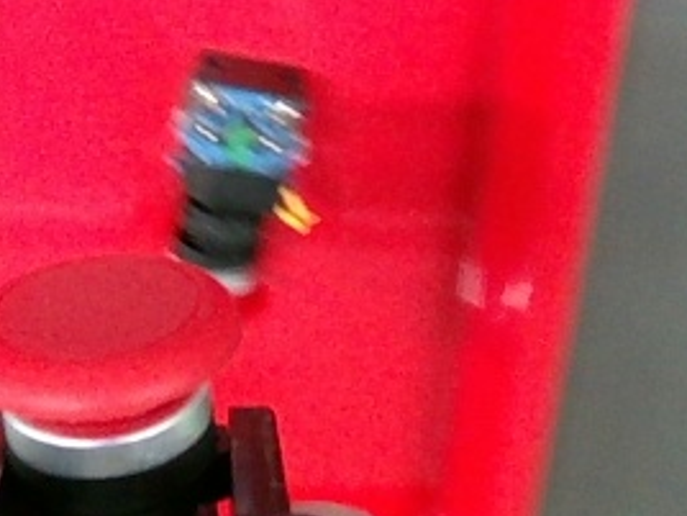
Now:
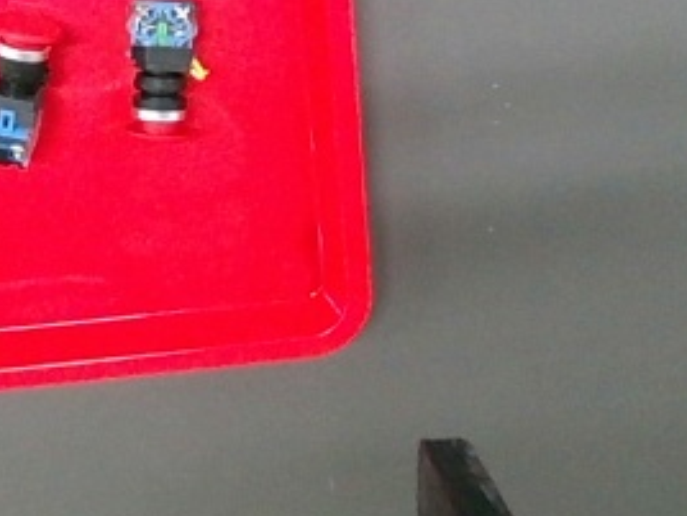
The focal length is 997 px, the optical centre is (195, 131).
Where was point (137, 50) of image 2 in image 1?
[188, 159]
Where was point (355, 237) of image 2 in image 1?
[510, 482]
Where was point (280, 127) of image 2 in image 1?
[418, 294]
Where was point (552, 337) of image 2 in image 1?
out of view
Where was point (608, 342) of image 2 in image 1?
out of view
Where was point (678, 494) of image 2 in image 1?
out of view
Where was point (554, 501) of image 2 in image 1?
out of view
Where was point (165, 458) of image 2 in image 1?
out of view
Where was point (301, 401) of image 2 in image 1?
out of view
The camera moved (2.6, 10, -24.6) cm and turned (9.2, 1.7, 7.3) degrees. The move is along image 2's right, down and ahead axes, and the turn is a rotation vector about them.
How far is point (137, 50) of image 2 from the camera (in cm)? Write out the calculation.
Same point in image 1: (188, 159)
Lens distortion: small
Without the rotation = (188, 159) rotated by (-9.2, -1.7, -7.3) degrees = (172, 324)
Parallax in y = 324 - 50 = 274 px
Pixels from centre = 324 - 131 = 193 px
Depth = (focal length · move down - pixels from centre · move ahead) / parallax = (997 · 10 - 193 · (-24.6)) / 274 = (9970 - (-4747.8)) / 274 = 14717.8 / 274 = 53.7 cm
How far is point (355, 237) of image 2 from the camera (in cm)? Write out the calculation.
Same point in image 1: (510, 482)
Lens distortion: small
Without the rotation = (510, 482) rotated by (-9.2, -1.7, -7.3) degrees = (553, 624)
Parallax in y = 624 - 237 = 387 px
Pixels from centre = 624 - 131 = 493 px
Depth = (focal length · move down - pixels from centre · move ahead) / parallax = (997 · 10 - 493 · (-24.6)) / 387 = (9970 - (-12127.8)) / 387 = 22097.8 / 387 = 57.1 cm
